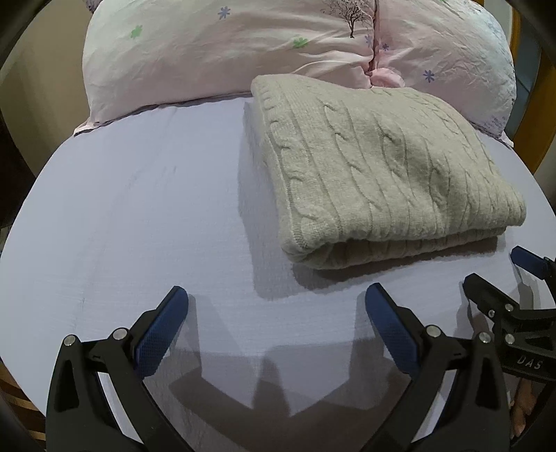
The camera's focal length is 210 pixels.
Estimate depth: the lavender bed sheet at [138, 216]. Measure in centimetres. Return JSON.
Answer: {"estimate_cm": 13.6}
How far is the surface at [188, 90] from where the picture was taken (centimetres)? Return JSON.
Answer: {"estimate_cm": 23.6}
For my depth test, please say which of the surface at [326, 332] and the surface at [145, 183] is the farther object. Return JSON.
Answer: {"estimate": "surface at [145, 183]"}
Estimate the distance that separates the surface at [188, 90] and the lavender bed sheet at [138, 216]. Measure in centimetres. Return JSON.
Answer: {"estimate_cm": 21.0}
How far is the surface at [343, 249] from where the picture was taken (centimetres)? Return JSON.
Answer: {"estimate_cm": 10.4}
does the surface at [124, 268] sit closer to the lens than the surface at [332, 400] does
Return JSON.
Answer: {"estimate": false}
